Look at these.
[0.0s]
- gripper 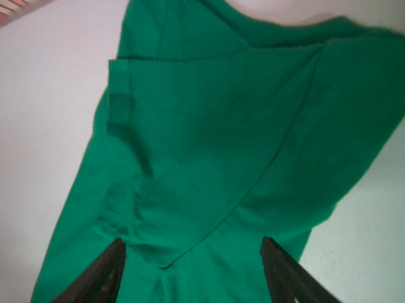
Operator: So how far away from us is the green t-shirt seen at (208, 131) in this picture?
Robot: 15.2 centimetres
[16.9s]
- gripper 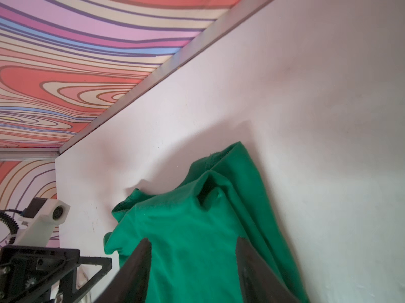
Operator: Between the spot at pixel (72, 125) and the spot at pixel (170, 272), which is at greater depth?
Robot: The spot at pixel (72, 125)
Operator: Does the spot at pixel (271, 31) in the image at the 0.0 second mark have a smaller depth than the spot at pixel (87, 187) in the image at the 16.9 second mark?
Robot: Yes
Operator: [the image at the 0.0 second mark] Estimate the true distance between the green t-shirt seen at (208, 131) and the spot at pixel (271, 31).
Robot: 9.5 centimetres
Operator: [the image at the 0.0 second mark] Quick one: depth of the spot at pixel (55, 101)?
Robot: 20.3 centimetres
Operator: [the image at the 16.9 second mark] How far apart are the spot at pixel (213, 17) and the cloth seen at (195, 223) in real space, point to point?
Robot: 21.8 centimetres
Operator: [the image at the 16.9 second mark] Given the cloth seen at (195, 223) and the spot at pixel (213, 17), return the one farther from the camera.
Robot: The spot at pixel (213, 17)
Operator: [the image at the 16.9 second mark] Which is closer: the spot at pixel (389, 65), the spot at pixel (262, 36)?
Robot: The spot at pixel (389, 65)
